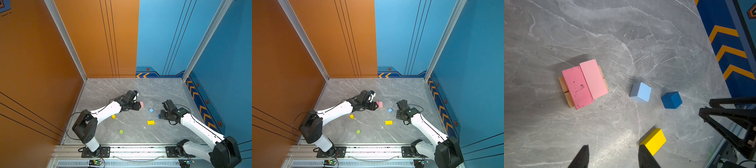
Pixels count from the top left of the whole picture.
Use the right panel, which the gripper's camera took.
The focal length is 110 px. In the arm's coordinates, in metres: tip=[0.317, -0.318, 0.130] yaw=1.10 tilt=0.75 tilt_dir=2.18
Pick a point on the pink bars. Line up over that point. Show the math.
Pink bars: at (584, 83)
Going straight down, the gripper lands at: (587, 130)
Offset right in the image ≈ -0.013 m
Offset up in the image ≈ 0.073 m
Image right, in the arm's axes = (cos(yaw), sin(yaw)) = (cos(1.10), sin(1.10)) = (0.454, 0.891)
Image up, in the arm's axes = (-sin(yaw), cos(yaw)) = (-0.891, 0.454)
Move = offset right × image right + offset up × image up = -0.013 × (0.454, 0.891) + 0.073 × (-0.891, 0.454) = (-0.071, 0.022) m
New position = tip + move = (0.317, -0.318) + (-0.071, 0.022) = (0.246, -0.296) m
Distance to move = √((-0.071)² + 0.022²) = 0.074 m
Lined up before moving (within 0.02 m)? 0.074 ≥ 0.02, so no
